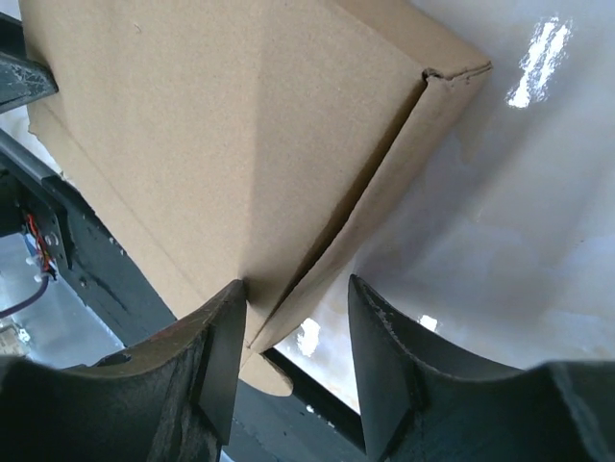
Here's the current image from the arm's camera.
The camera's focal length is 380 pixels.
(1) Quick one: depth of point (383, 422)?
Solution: 3.4 inches
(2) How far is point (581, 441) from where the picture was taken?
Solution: 1.2 inches
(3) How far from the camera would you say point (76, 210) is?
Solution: 12.6 inches
